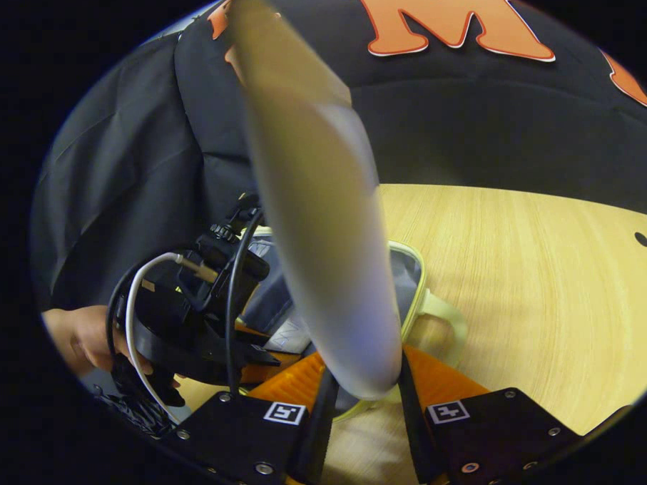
The spot at pixel (x=491, y=272) is how far from the camera?
Answer:
around 287 mm
Measure the straight-line distance from the spot at pixel (x=528, y=175) to the spot at pixel (x=491, y=272).
Answer:
around 302 mm
How far is the spot at pixel (x=315, y=227) from where the picture was taken?
Answer:
around 60 mm
The spot at pixel (x=347, y=259) closer than the spot at pixel (x=399, y=140)? Yes or no?
Answer:
yes
Tell me the distance from the camera to the spot at pixel (x=414, y=284).
Answer:
around 318 mm
delta depth the spot at pixel (x=528, y=175) vs the spot at pixel (x=284, y=250)?
Answer:
around 269 mm
What's the length of the vector from the spot at pixel (x=414, y=284) to the spot at pixel (x=315, y=227)?
Answer:
around 301 mm
